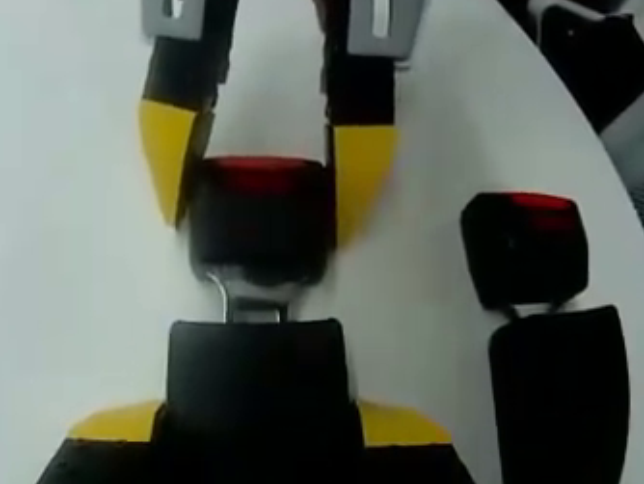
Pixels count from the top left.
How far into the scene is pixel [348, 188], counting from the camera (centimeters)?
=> 14.3 cm
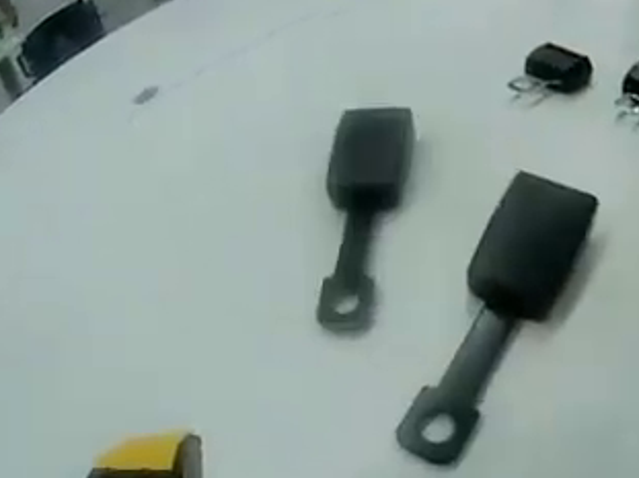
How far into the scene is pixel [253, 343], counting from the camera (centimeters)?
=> 22.0 cm
